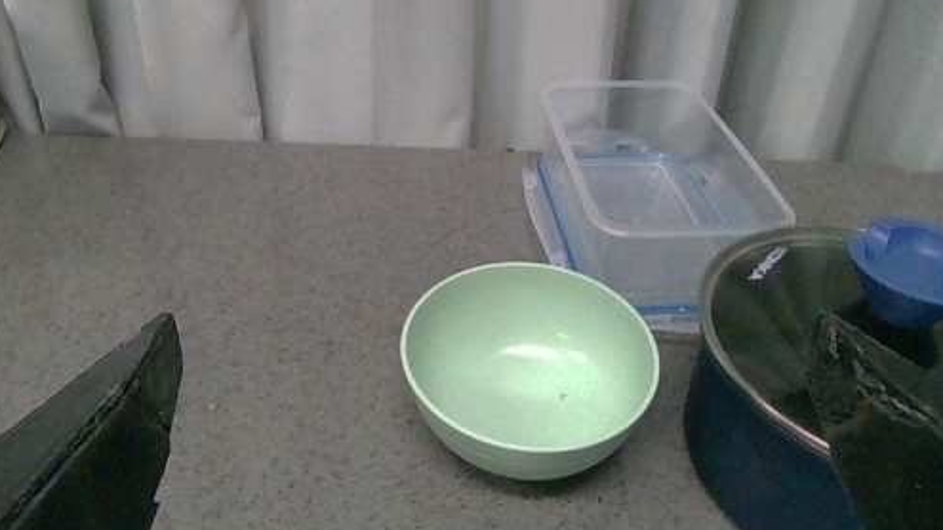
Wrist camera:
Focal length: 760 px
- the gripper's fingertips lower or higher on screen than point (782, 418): higher
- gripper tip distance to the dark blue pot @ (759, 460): 296 mm
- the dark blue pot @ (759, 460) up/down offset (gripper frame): 213 mm down
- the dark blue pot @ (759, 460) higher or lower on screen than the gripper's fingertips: lower
